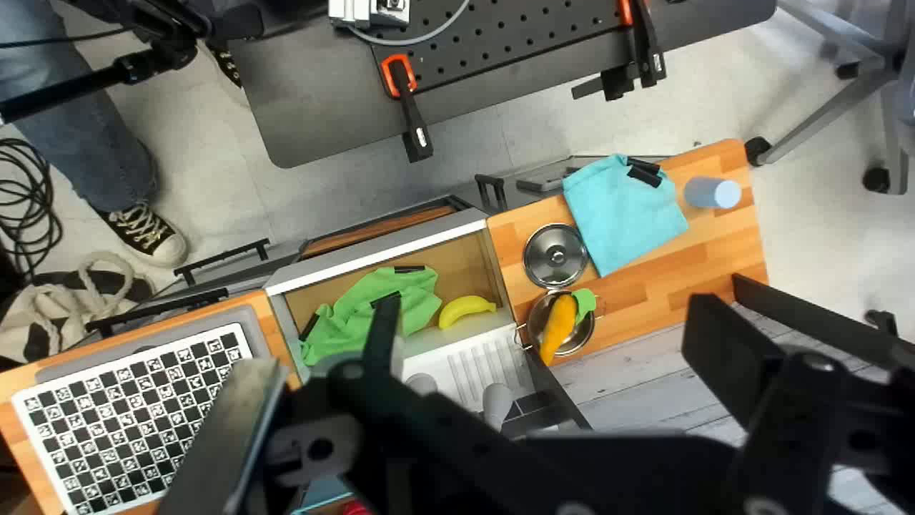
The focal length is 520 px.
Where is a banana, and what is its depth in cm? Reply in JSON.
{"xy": [465, 311], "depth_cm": 84.6}
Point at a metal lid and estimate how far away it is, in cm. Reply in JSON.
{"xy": [557, 255], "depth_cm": 76.1}
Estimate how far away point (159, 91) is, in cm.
122.9
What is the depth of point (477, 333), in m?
0.781
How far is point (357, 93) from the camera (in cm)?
67.8
